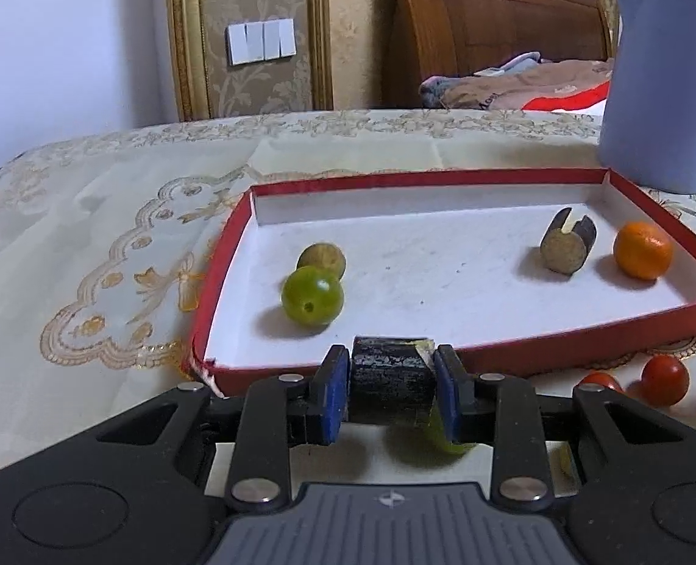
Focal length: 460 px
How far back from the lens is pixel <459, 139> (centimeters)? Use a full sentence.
The camera sees pixel <459, 139> at a depth of 52.7cm.
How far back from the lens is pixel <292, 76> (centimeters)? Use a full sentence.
The camera sees pixel <292, 76> at a depth of 101.3cm.
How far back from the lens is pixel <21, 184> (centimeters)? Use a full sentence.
The camera sees pixel <21, 184> at a depth of 50.6cm.
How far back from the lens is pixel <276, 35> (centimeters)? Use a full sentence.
The camera sees pixel <276, 35> at a depth of 92.8cm.
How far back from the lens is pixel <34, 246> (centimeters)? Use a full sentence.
The camera sees pixel <34, 246> at a depth of 35.5cm.
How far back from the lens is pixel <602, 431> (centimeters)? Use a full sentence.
The camera sees pixel <602, 431> at a depth of 7.3cm.
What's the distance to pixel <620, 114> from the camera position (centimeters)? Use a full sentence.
Looking through the camera, pixel <620, 114> is about 41.7cm away.
